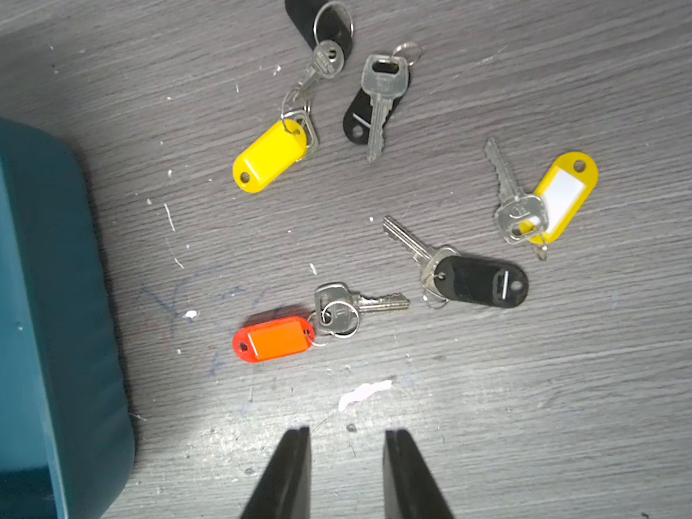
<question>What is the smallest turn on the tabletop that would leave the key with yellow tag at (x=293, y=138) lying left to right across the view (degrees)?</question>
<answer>about 40°</answer>
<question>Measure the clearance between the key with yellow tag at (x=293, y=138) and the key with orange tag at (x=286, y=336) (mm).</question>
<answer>about 70 mm</answer>
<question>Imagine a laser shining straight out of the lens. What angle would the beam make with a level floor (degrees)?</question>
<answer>about 76°</answer>
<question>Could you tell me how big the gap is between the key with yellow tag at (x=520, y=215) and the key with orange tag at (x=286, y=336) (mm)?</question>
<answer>about 116 mm</answer>
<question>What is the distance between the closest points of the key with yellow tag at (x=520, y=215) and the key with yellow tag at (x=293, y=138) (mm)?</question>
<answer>about 92 mm</answer>
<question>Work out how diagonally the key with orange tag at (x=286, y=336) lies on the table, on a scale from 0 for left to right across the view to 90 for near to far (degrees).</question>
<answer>about 14°</answer>
